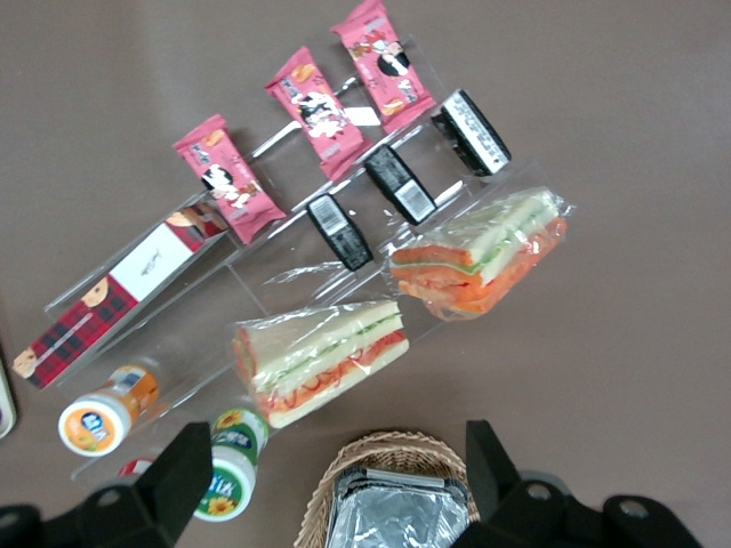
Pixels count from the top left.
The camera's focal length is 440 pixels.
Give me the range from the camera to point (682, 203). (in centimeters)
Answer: 52.9 centimeters
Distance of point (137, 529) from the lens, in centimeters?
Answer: 8.1 centimeters
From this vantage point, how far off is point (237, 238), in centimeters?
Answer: 51.8 centimeters
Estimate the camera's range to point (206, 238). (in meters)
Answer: 0.416 meters
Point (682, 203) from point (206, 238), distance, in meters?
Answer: 0.548 meters
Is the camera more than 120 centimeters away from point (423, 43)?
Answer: no
